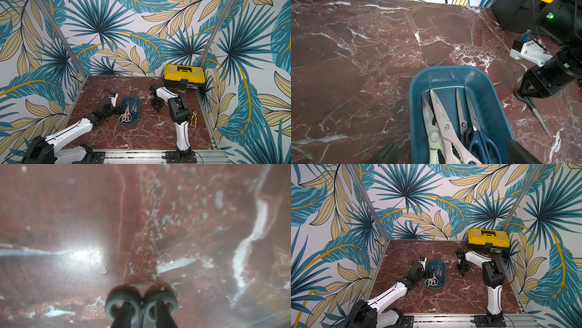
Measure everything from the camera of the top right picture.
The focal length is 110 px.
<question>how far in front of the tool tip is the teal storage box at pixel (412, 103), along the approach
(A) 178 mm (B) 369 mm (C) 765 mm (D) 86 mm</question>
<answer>(D) 86 mm</answer>
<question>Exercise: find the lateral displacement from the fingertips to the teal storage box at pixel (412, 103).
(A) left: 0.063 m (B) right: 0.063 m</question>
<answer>(A) left: 0.063 m</answer>
